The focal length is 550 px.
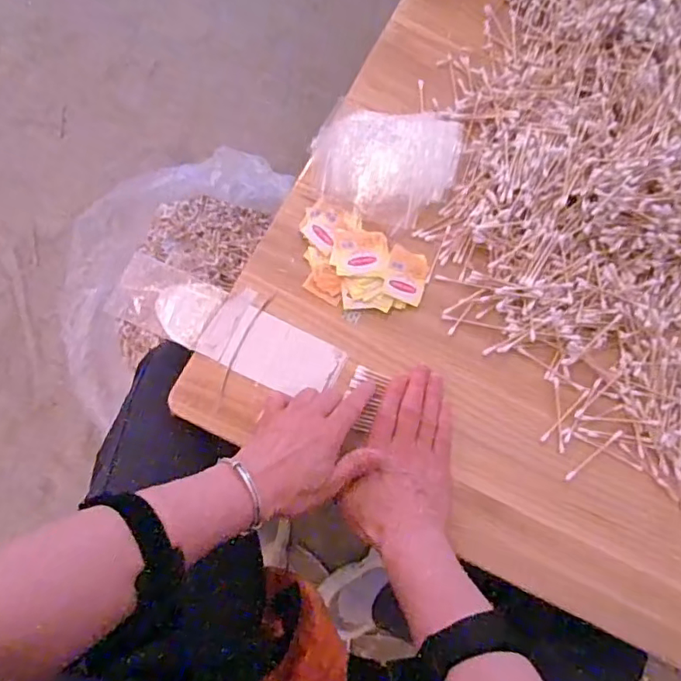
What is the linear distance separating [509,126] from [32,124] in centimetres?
109.3

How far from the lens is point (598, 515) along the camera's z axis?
496mm

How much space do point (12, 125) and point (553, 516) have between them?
1.331m

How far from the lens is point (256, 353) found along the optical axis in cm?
51.7

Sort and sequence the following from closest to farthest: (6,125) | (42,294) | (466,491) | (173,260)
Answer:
1. (466,491)
2. (173,260)
3. (42,294)
4. (6,125)

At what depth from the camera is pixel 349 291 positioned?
20.95 inches

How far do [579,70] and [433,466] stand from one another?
1.441 ft

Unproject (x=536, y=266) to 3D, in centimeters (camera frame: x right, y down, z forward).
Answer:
(19.3, -7.3, 54.3)

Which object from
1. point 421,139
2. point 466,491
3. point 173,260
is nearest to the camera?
point 466,491

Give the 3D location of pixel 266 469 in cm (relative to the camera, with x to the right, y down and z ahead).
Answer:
(-5.6, 9.8, 42.0)

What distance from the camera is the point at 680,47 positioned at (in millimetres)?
550

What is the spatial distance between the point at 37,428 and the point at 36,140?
2.076 feet

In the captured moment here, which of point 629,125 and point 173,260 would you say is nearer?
point 629,125

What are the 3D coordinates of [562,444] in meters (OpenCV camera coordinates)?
(0.206, 0.096, 0.511)

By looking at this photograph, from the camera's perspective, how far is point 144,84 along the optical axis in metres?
1.192

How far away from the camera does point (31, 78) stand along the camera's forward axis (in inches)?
48.51

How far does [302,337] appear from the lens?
20.65 inches

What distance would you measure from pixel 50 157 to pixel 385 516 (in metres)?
1.116

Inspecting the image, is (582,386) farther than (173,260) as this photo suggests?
No

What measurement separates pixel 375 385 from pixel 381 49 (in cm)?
38.5

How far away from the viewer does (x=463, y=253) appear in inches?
21.79

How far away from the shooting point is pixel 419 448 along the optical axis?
0.486m
